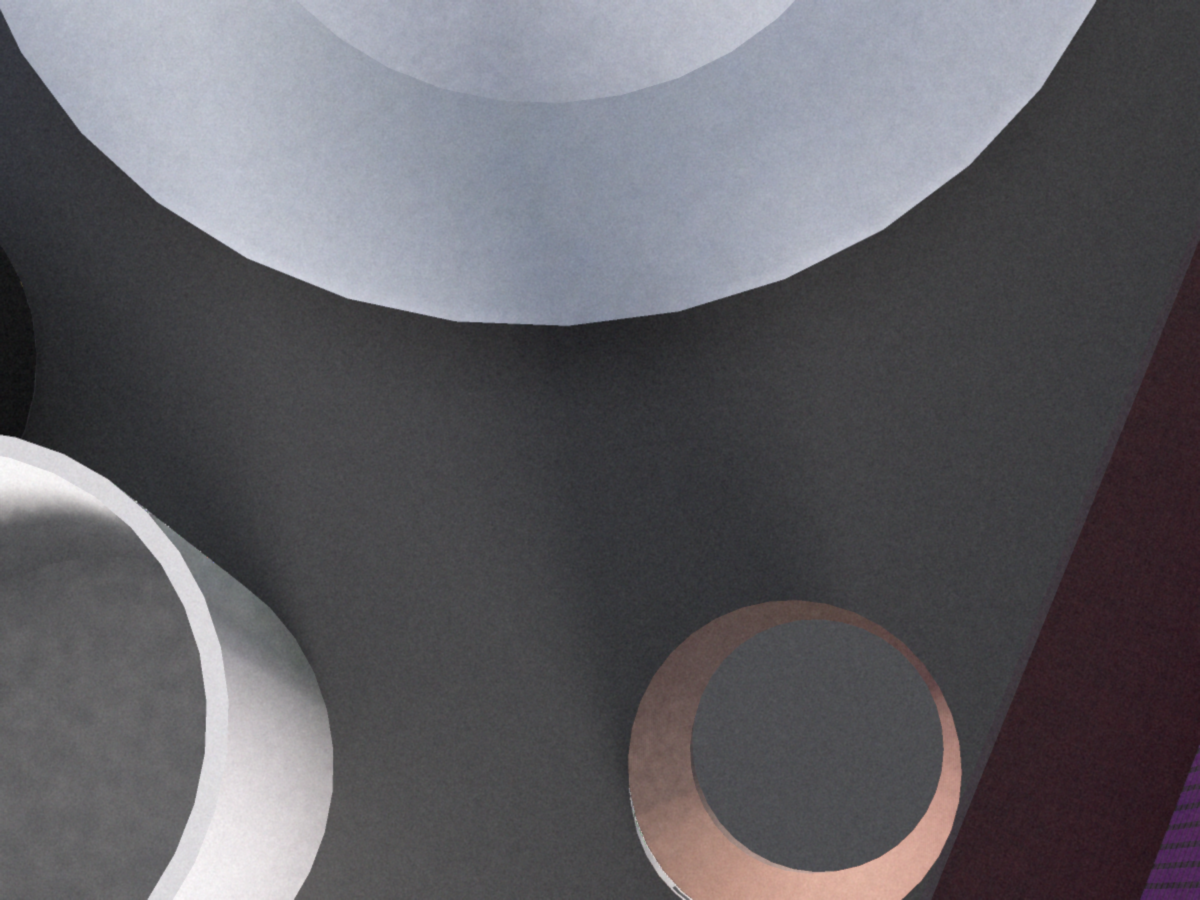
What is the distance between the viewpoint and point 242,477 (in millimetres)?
373

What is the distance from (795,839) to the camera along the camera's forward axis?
0.766 feet

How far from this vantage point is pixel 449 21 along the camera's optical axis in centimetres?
38.8

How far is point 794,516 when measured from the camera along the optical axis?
36.9 centimetres

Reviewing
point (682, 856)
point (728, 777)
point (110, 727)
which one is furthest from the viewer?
point (110, 727)

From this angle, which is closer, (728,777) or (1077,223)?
(728,777)

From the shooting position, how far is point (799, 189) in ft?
1.203

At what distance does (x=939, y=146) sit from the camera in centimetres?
36.5

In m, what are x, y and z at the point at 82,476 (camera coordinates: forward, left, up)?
(0.278, 0.073, -0.004)

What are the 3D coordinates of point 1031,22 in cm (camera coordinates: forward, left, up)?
(37.1, -8.1, 8.0)

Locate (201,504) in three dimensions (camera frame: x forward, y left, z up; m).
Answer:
(0.372, 0.075, -0.010)

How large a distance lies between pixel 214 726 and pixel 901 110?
0.590 feet

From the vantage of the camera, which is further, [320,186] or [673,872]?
[320,186]

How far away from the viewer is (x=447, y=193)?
14.64 inches

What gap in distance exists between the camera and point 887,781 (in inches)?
9.25

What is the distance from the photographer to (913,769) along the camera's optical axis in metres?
0.235

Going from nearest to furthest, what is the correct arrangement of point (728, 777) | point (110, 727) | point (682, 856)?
point (728, 777)
point (682, 856)
point (110, 727)

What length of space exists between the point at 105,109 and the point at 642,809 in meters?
0.181

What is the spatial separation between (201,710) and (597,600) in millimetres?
75

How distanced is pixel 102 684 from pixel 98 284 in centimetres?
7.8

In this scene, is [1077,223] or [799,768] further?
[1077,223]

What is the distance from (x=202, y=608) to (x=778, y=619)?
7.9 cm

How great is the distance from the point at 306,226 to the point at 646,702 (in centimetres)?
13.4
